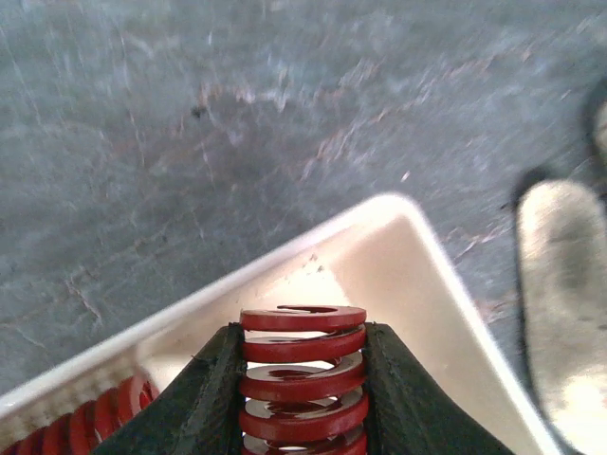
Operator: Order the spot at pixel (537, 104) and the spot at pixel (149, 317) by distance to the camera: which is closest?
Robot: The spot at pixel (149, 317).
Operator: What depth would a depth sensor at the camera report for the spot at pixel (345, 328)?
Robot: 8.9 cm.
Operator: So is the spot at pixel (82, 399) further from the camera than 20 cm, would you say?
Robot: No.
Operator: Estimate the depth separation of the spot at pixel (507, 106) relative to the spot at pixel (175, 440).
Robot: 12.1 cm.
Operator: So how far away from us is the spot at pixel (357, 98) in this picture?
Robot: 16.6 cm.
